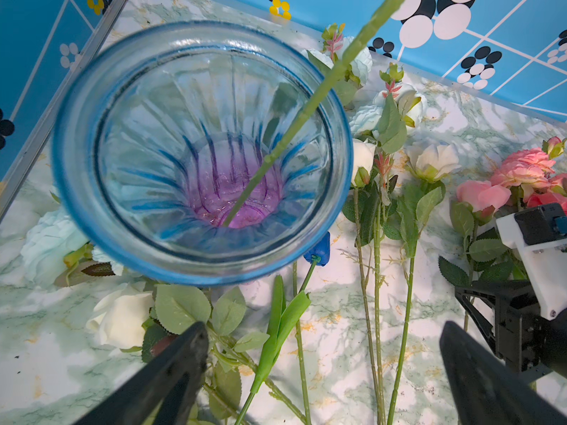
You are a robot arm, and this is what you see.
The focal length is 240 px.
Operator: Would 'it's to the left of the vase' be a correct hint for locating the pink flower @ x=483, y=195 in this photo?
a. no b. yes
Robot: a
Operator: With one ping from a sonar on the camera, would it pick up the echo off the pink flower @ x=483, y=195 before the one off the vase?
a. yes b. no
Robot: b
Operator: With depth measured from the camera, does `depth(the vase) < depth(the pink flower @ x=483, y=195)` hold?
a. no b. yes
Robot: b
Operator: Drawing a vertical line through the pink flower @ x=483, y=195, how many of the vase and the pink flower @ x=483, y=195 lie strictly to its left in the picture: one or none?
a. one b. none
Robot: a
